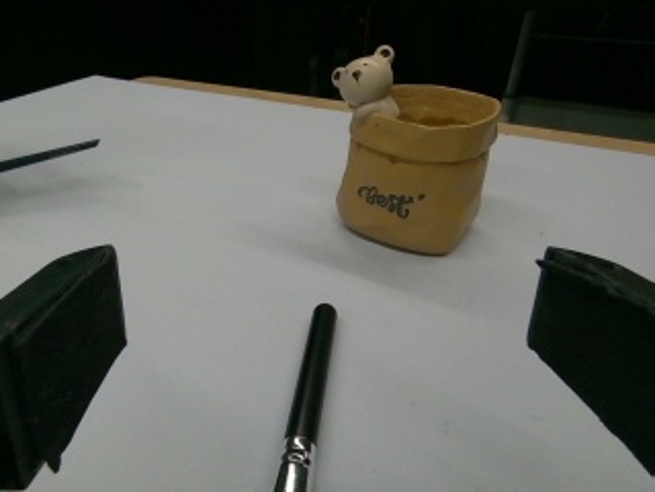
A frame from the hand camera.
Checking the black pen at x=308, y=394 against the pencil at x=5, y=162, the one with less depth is the black pen.
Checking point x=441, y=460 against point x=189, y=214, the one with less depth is point x=441, y=460.
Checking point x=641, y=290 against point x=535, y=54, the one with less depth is point x=641, y=290.
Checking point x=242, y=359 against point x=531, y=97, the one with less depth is point x=242, y=359.
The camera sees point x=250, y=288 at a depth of 0.235 meters.
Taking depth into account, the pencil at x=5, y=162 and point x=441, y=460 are 0.345 meters apart.
